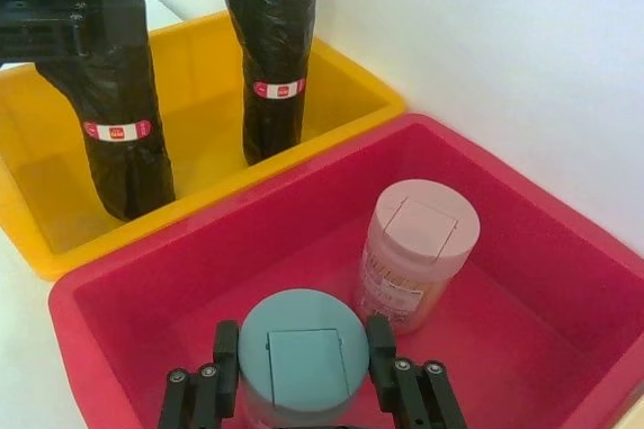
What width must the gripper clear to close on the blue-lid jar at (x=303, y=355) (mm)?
46 mm
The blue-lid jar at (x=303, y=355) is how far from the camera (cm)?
15.4 cm
